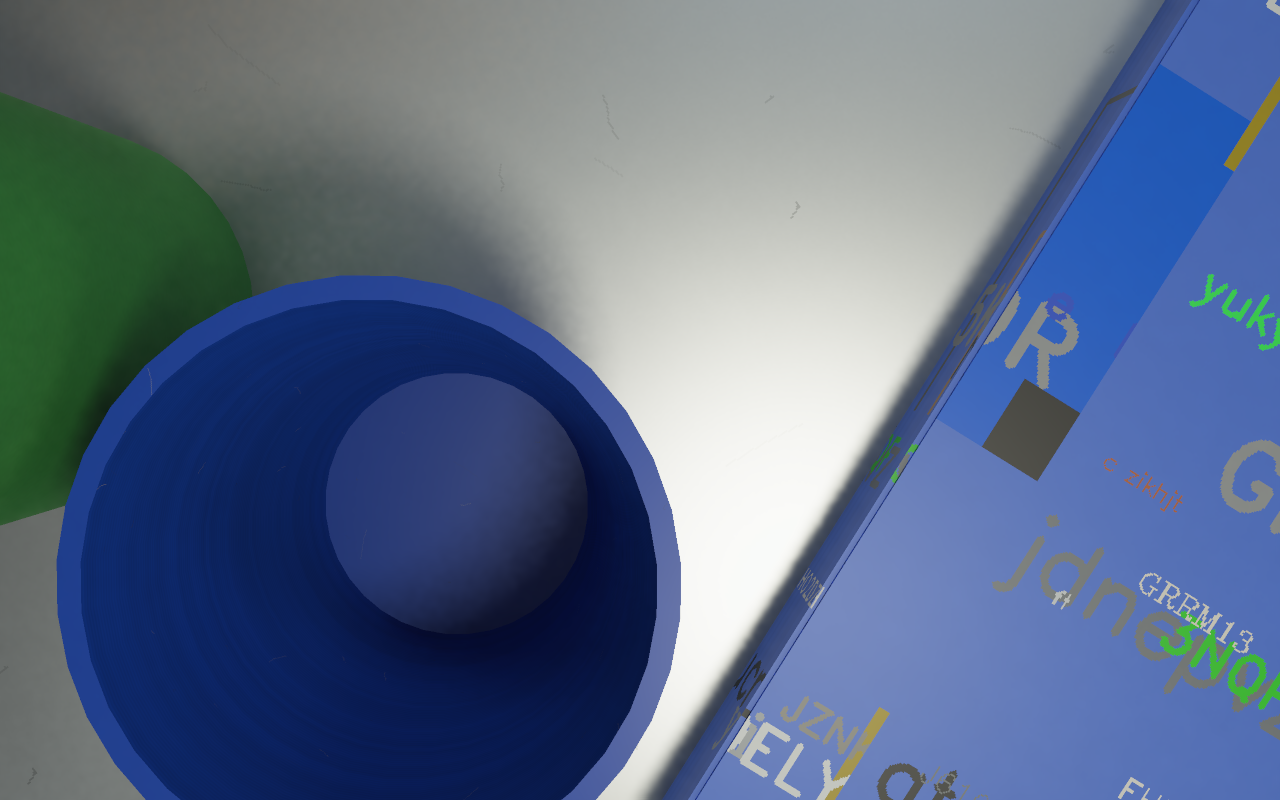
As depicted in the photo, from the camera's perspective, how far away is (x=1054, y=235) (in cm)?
23.4

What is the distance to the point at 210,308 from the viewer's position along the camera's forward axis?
0.751 ft

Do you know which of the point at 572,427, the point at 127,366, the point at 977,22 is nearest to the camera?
the point at 127,366

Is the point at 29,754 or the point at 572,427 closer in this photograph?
the point at 572,427

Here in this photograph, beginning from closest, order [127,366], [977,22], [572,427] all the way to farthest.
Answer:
1. [127,366]
2. [572,427]
3. [977,22]

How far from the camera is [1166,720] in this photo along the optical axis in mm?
238

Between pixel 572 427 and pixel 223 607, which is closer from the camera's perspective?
pixel 223 607

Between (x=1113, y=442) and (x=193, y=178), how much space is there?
0.172m

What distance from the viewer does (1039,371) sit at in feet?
0.771

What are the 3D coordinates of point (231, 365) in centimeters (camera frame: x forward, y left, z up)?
(18.1, 5.4, 0.5)

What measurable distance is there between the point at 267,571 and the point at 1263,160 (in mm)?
182

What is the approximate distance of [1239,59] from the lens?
0.762ft

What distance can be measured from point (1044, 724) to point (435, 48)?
0.163 meters

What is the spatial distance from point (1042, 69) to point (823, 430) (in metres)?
0.078

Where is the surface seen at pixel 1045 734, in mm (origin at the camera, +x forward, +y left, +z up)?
(238, -71, -58)

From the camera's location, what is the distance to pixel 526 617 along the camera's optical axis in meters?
0.252

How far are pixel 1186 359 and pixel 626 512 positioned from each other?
0.107 metres

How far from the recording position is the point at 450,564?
0.253 m

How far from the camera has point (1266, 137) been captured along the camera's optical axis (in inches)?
9.17

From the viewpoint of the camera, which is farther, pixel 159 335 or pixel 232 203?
pixel 232 203

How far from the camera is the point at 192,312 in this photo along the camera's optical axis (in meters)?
0.220

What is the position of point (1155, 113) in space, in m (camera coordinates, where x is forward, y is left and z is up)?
(0.233, -0.088, 0.049)

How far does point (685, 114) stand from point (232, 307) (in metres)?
0.111
